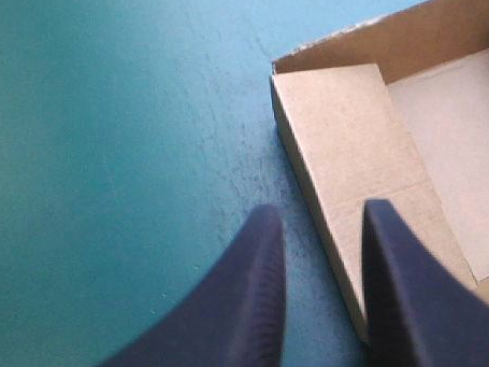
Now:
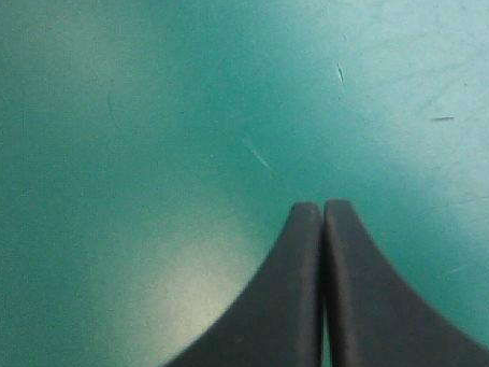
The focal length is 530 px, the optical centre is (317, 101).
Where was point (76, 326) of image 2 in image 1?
out of view
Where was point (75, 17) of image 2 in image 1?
out of view
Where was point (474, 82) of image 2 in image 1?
out of view
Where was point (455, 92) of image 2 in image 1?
out of view
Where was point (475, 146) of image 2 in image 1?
out of view
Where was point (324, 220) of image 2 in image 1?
on the gripper
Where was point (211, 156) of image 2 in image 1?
out of view
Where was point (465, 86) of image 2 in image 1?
out of view
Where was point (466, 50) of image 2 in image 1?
out of view
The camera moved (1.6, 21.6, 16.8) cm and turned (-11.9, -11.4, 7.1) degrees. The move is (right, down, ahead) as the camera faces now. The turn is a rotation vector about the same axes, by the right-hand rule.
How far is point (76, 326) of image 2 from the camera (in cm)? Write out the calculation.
In image 1: out of view, so can't triangulate
Depth ≈ 24.6 cm
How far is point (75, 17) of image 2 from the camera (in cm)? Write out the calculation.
In image 1: out of view, so can't triangulate
Depth ≈ 27.4 cm
